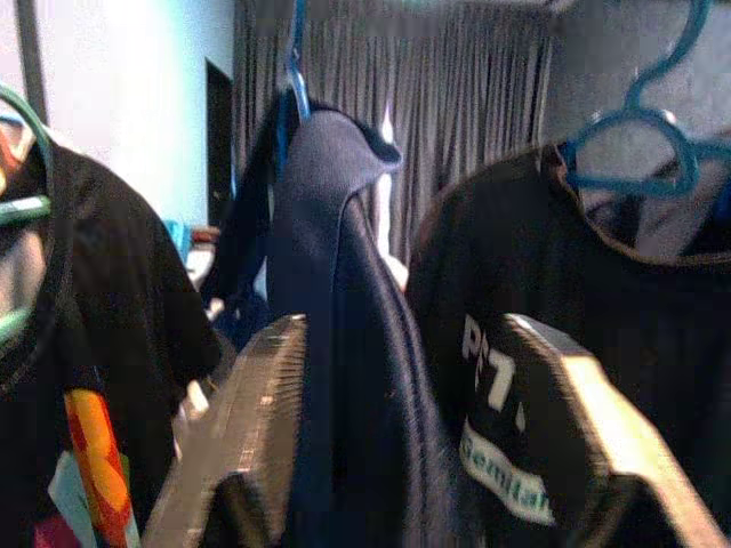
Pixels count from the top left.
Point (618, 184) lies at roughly 30 centimeters from the camera.
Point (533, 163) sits 35 centimeters from the camera.
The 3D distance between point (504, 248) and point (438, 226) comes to 7 centimeters.
